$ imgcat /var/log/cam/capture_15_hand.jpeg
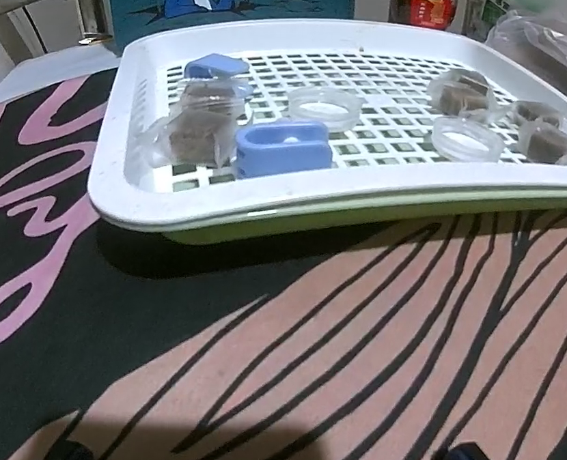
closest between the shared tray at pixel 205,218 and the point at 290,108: The shared tray at pixel 205,218.
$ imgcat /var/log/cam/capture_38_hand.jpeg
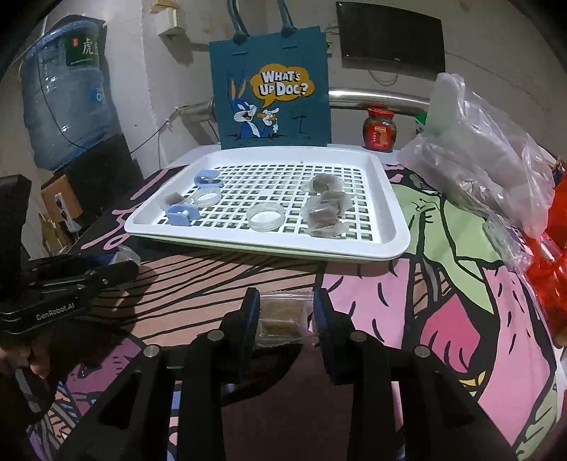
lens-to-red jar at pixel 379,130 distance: 41.7 centimetres.
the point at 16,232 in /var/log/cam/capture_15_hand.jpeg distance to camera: 17.7 centimetres.
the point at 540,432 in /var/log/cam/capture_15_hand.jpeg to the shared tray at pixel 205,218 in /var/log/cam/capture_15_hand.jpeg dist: 13.0 centimetres.
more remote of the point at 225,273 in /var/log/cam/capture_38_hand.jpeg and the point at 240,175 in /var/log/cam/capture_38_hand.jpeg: The point at 240,175 in /var/log/cam/capture_38_hand.jpeg.
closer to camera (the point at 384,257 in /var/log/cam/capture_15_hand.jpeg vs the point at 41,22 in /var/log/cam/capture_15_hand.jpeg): The point at 384,257 in /var/log/cam/capture_15_hand.jpeg.
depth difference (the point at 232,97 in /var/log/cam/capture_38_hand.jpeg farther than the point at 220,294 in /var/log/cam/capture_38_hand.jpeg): 23.6 centimetres.
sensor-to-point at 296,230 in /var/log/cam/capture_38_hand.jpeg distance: 22.0 centimetres.
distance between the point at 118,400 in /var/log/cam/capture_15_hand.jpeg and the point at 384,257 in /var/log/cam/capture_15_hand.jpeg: 11.4 centimetres.
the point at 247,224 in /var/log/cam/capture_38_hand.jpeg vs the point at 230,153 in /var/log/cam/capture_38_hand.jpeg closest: The point at 247,224 in /var/log/cam/capture_38_hand.jpeg.
